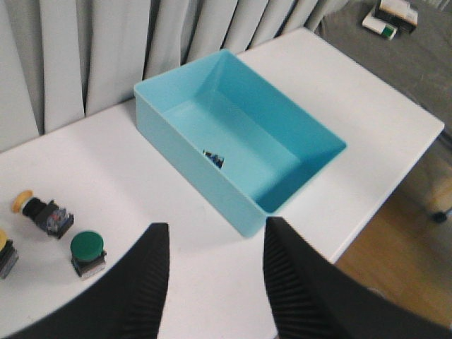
Would a ruler show the box seen at 183,145 as wider than 68cm? -> No.
